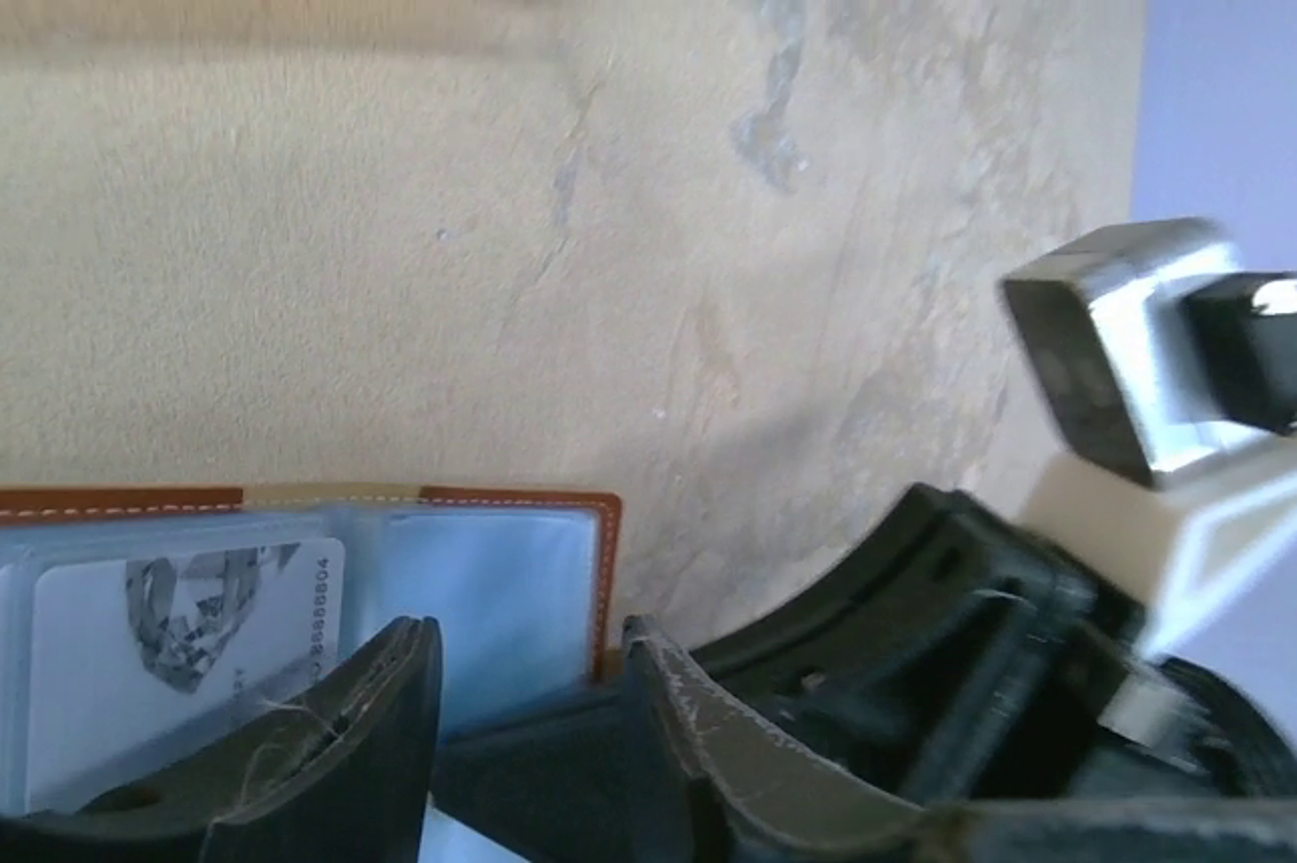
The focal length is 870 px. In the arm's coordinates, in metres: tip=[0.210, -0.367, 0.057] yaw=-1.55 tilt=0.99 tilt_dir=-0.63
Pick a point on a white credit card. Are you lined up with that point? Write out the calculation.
White credit card: at (179, 641)
Where the gripper would land, going straight down: (414, 600)
Error right in the image ~ -0.049 m
Error up in the image ~ 0.004 m
Image right, in the arm's axes = (cos(yaw), sin(yaw)) = (cos(-1.55), sin(-1.55)) = (0.021, -1.000)
Image up, in the arm's axes = (-sin(yaw), cos(yaw)) = (1.000, 0.021)
Move = error right * image right + error up * image up = -0.049 * (0.021, -1.000) + 0.004 * (1.000, 0.021) = (0.003, 0.049) m
Goal = tip + move = (0.210, -0.367) + (0.003, 0.049) = (0.213, -0.318) m
Length of the move = sqrt(0.003**2 + 0.049**2) = 0.049 m
Lined up (within 0.02 m)? 0.049 >= 0.02, so no
